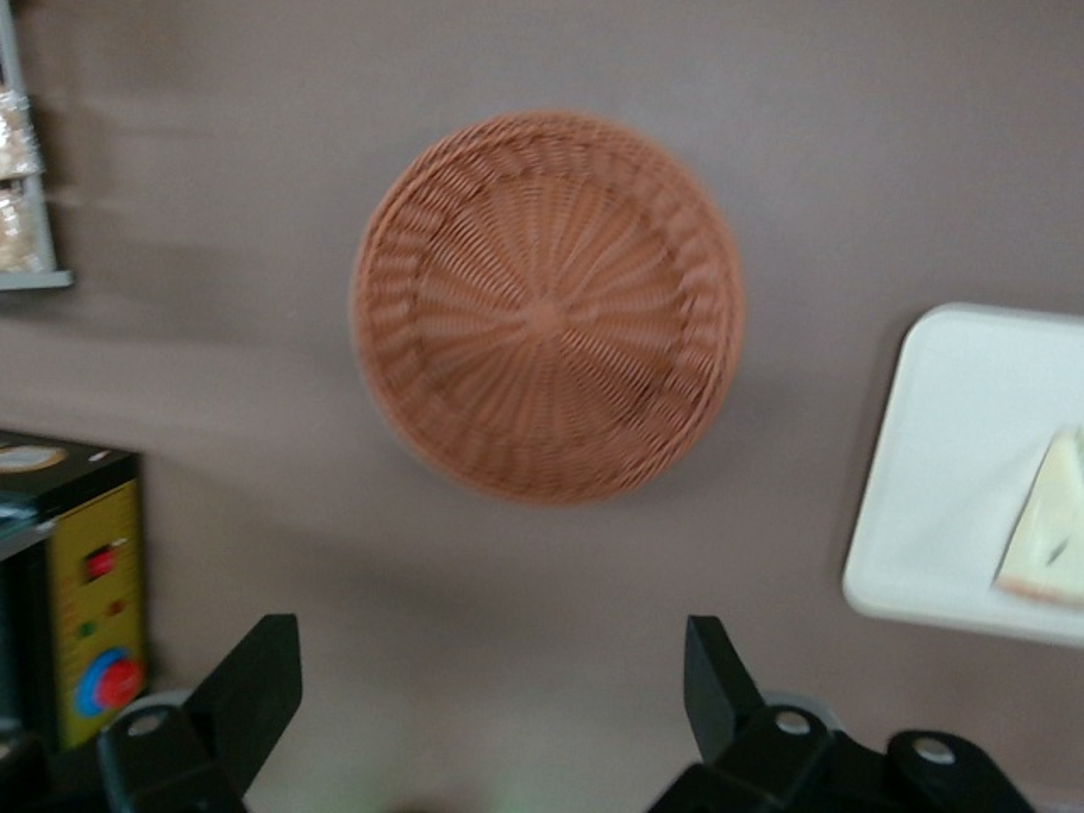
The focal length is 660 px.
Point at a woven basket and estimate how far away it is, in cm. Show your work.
Position in the image: (547, 304)
Opposite edges: (547, 112), (547, 502)
Apparent size = 502 - 112 = 390 px
Real size ~ 28.9 cm
Distance from the camera = focal length * real size / apparent size = 660 * 28.9 / 390 = 48.9 cm
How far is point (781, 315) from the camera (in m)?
0.52
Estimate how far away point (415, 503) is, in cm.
59.5
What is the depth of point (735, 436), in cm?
55.1
